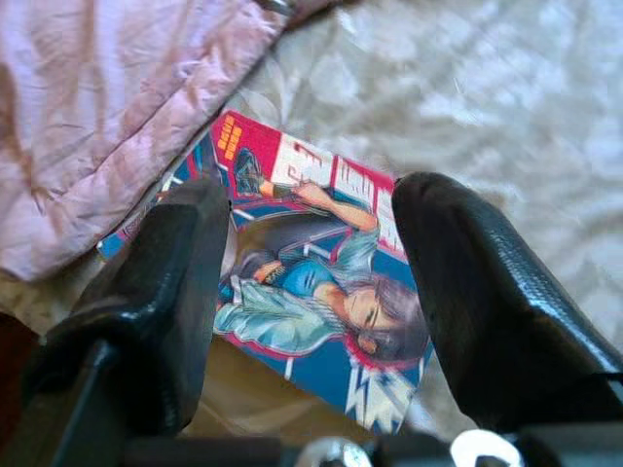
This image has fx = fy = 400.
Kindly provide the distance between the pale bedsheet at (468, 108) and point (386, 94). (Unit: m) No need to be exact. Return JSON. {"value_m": 0.06}
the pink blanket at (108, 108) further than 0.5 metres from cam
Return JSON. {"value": false}
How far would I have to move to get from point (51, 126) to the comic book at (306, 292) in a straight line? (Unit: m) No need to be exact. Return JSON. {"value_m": 0.22}
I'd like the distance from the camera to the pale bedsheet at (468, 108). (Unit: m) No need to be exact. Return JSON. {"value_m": 0.30}
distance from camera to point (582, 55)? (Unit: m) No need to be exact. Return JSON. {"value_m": 0.32}
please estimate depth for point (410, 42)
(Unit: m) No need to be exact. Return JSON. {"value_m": 0.34}
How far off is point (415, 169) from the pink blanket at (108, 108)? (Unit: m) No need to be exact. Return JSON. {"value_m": 0.23}
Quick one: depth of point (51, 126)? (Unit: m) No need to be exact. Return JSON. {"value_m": 0.28}
